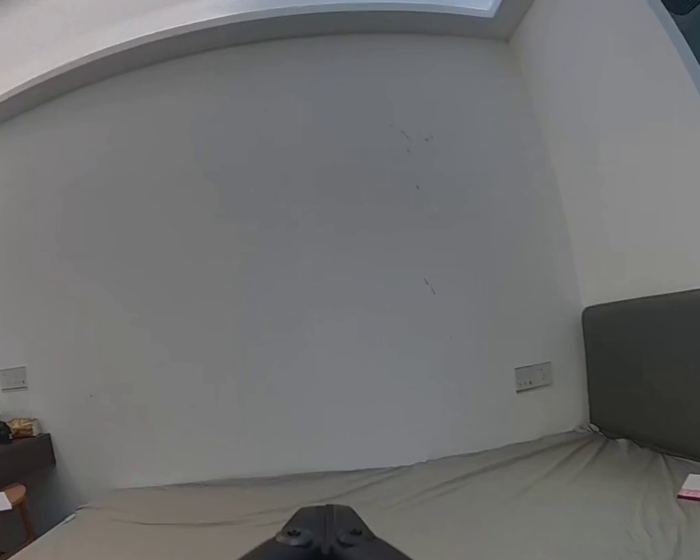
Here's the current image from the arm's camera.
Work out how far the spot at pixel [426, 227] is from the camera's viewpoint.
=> 147.7 cm.
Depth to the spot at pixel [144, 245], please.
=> 137.6 cm.
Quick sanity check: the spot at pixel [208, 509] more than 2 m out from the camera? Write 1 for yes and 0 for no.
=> 0
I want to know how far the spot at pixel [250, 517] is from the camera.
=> 94.6 cm.
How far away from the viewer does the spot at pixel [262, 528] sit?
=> 87.6 cm.
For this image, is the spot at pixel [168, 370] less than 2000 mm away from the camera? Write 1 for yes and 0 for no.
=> 1
